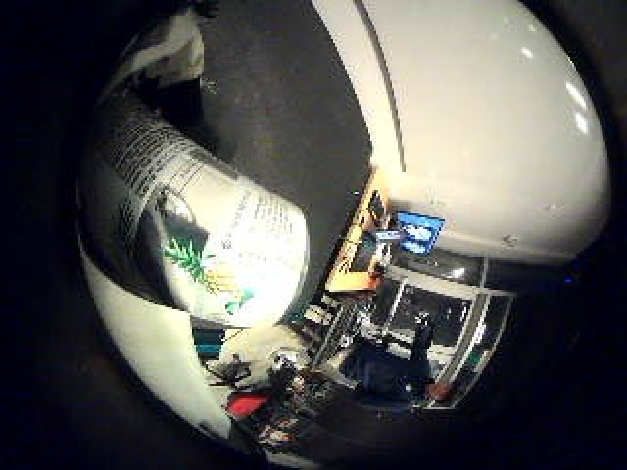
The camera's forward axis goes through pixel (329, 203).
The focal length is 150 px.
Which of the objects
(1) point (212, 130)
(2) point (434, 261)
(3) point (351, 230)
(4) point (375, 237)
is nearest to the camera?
(1) point (212, 130)

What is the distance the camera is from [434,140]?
61.6 cm

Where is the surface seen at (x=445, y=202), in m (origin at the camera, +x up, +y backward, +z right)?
(0.006, -0.960, 0.760)

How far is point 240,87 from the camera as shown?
21.0 centimetres

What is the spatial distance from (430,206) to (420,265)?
124.6 cm

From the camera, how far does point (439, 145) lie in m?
0.626

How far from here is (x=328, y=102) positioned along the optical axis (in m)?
0.438

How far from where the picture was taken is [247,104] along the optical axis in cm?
23.6

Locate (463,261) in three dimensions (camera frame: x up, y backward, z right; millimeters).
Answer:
(-810, -1637, 1703)

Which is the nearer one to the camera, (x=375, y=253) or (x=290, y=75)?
(x=290, y=75)

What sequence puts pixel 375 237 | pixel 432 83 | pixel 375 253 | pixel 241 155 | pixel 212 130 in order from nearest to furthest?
pixel 212 130, pixel 241 155, pixel 432 83, pixel 375 237, pixel 375 253

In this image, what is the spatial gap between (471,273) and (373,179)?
2073mm

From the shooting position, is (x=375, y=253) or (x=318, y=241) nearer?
(x=318, y=241)

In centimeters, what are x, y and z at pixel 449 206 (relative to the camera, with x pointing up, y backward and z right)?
(-2.3, -97.6, 81.2)

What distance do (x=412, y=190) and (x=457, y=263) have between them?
158.8 cm

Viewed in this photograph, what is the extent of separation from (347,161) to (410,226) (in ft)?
2.886

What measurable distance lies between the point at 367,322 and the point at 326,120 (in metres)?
1.556

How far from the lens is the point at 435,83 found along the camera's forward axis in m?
0.402

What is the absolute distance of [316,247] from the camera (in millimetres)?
481

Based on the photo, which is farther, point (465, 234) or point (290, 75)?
point (465, 234)

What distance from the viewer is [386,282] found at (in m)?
2.145

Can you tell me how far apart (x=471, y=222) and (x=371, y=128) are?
1130 millimetres

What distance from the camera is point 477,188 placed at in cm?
71.9
